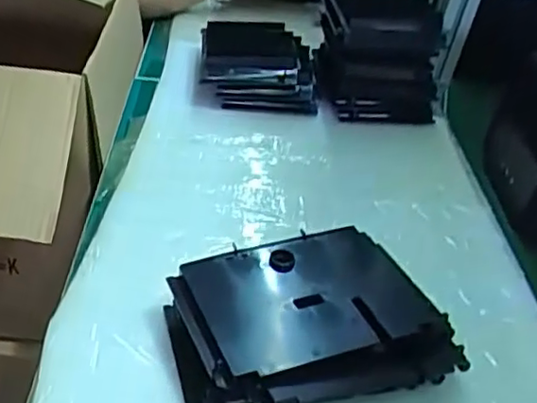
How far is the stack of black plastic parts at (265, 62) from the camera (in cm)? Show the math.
Opposite edges: (199, 69), (314, 69)
Real span ≈ 15.9 cm
Apparent span = 314 − 199 = 115 px
Focal length ≈ 620 px
Depth = focal length × real span ÷ apparent span = 620 × 15.9 ÷ 115 = 85.7 cm
